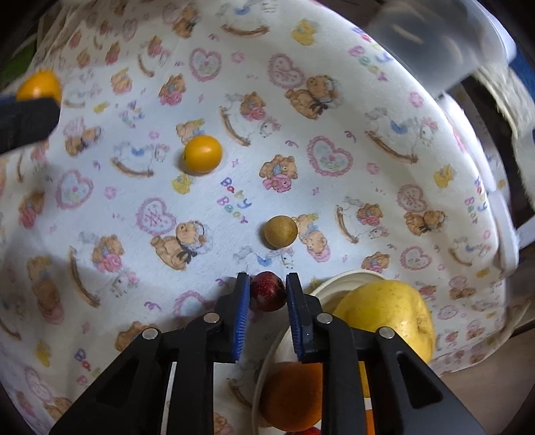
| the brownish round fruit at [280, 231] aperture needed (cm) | 2.4 |
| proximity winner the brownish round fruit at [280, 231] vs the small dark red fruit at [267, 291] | small dark red fruit |
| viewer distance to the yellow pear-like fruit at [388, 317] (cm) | 8.9 |
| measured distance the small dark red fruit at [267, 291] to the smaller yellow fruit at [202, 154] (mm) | 102 |
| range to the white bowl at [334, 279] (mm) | 136 |
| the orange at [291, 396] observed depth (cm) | 7.9 |
